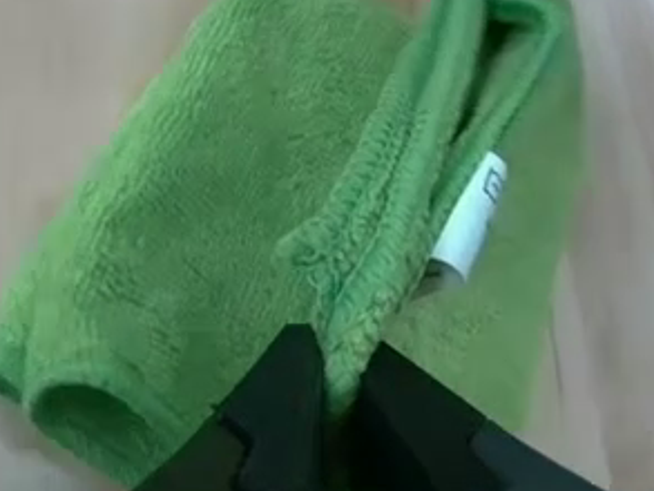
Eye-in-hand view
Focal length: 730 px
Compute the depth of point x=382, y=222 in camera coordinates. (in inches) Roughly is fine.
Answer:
Approx. 4 in
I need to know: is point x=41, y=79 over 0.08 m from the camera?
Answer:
Yes
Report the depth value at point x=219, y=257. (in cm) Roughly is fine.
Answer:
Approx. 17 cm
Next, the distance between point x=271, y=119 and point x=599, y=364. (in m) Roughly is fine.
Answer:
Approx. 0.11 m
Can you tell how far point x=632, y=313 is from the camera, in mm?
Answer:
Approx. 226 mm
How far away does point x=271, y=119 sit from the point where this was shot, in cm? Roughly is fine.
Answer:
Approx. 19 cm
